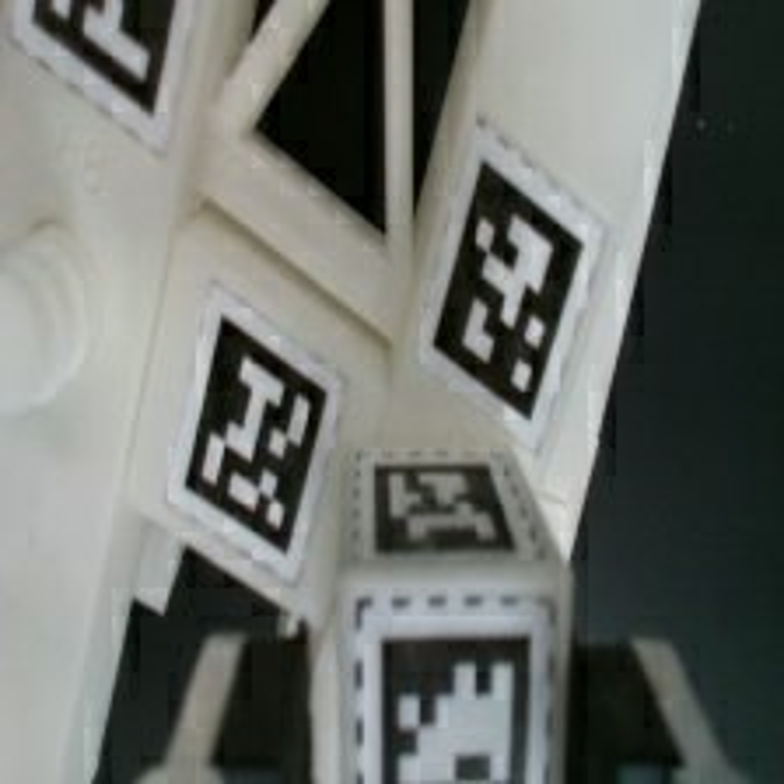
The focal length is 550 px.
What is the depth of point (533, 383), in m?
0.101
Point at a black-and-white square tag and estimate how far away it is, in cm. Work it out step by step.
Pixel: (257, 435)
Edge pixels: (187, 417), (326, 452)
Span in the image = sqrt((326 - 187)**2 + (452 - 417)**2) = 143 px
True span ~ 2.5 cm
Distance = focal length * true span / span in the image = 550 * 2.5 / 143 = 9.6 cm
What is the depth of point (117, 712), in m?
0.219
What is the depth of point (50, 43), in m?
0.088
